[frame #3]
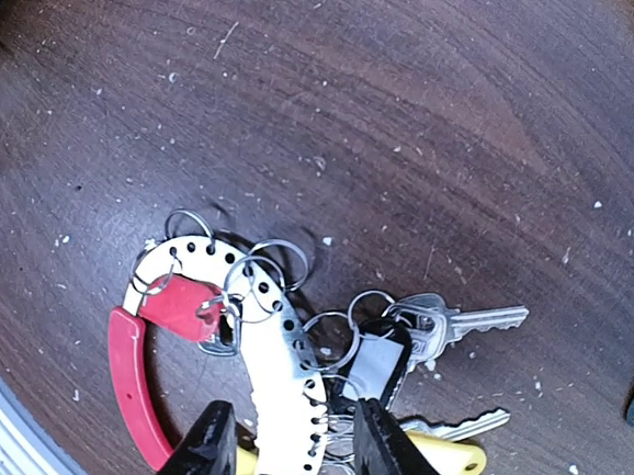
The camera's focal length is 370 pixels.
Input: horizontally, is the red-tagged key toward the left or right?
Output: left
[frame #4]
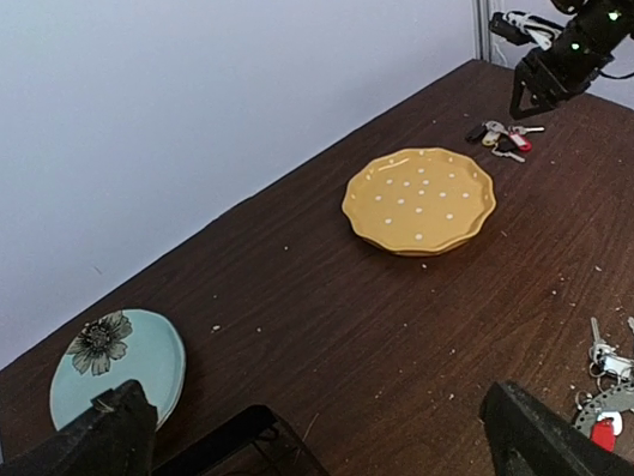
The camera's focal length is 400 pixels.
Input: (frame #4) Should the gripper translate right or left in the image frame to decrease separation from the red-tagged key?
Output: right
